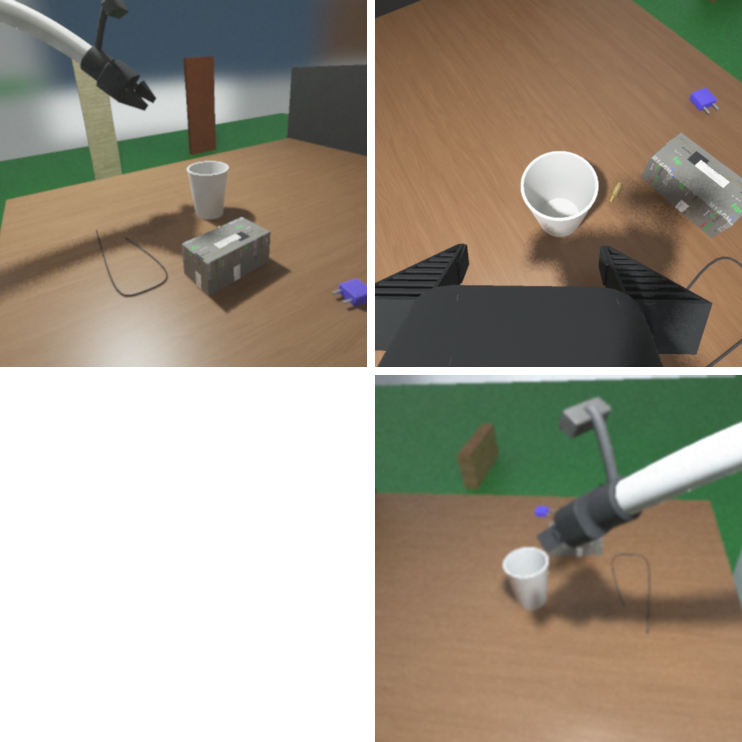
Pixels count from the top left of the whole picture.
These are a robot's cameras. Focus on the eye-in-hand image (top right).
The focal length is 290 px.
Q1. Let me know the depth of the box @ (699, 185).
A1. 0.398 metres

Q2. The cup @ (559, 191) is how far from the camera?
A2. 0.437 metres

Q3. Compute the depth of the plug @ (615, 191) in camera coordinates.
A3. 0.449 metres

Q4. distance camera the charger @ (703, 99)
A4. 0.520 metres

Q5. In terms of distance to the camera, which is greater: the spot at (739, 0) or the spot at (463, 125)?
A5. the spot at (739, 0)

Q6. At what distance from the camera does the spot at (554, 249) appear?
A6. 0.421 metres

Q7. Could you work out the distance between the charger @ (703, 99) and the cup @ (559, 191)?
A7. 0.310 metres

